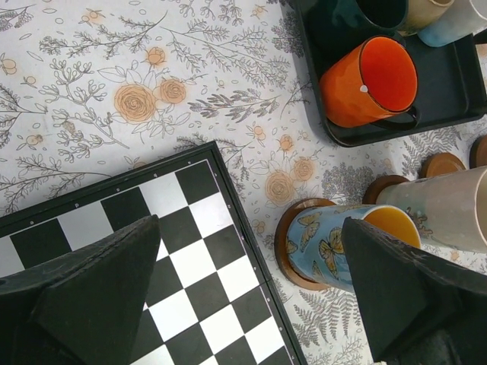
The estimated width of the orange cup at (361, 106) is 0.111 m.
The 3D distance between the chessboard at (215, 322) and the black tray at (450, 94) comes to 0.506 m.
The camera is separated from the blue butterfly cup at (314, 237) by 0.317 m.
